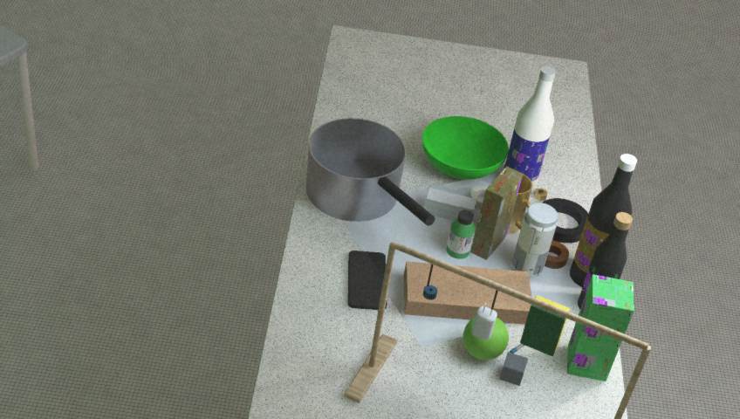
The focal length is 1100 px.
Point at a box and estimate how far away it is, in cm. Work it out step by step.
Position in the image: (496, 212)
Edge pixels: (483, 259), (508, 167)
Size in the image = sqrt((508 - 483)^2 + (259 - 167)^2) = 95 px
True size: about 19.2 cm
Depth = focal length * true size / size in the image = 1100 * 19.2 / 95 = 222.3 cm
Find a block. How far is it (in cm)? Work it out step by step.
Position in the image: (448, 203)
Edge pixels: (425, 199), (474, 212)
Size in the image = sqrt((474 - 425)^2 + (212 - 199)^2) = 51 px
True size: about 10.3 cm
Depth = focal length * true size / size in the image = 1100 * 10.3 / 51 = 222.2 cm
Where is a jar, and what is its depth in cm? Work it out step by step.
Position in the image: (535, 239)
Edge pixels: (525, 271), (545, 204)
Size in the image = sqrt((545 - 525)^2 + (271 - 204)^2) = 70 px
True size: about 14.2 cm
Depth = focal length * true size / size in the image = 1100 * 14.2 / 70 = 223.1 cm
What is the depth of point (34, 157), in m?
3.382
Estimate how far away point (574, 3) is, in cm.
458.6
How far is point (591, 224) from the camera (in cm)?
207.8
